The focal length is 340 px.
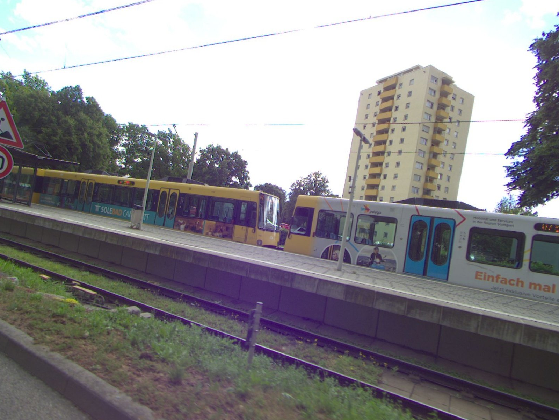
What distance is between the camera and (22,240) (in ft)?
44.4

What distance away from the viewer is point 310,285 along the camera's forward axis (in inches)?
296

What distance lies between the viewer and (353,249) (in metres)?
13.6

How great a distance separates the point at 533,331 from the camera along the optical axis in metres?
5.70

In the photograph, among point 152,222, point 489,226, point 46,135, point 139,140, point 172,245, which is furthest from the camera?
point 139,140

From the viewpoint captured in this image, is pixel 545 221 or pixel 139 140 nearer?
pixel 545 221

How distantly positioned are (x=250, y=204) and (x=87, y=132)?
33768mm

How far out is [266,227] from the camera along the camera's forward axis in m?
16.7

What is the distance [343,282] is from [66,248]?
1084 centimetres

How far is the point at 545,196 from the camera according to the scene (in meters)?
20.0

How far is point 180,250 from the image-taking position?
9.32 metres

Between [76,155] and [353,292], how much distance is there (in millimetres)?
42166

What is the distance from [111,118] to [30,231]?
204 feet

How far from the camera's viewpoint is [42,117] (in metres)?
39.4

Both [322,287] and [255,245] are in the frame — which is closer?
[322,287]

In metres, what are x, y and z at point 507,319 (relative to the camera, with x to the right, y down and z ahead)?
(3.90, 1.80, 5.99)

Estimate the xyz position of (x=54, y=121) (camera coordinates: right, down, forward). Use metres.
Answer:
(-26.16, -9.89, 39.39)

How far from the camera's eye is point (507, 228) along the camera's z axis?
11.3m

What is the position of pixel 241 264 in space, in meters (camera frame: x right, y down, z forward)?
(-0.93, 1.28, 8.39)

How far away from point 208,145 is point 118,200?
156 ft

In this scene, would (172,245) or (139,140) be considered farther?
(139,140)

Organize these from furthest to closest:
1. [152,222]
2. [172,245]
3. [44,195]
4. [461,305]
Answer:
[44,195] > [152,222] > [172,245] > [461,305]

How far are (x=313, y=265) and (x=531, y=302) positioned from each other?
598cm
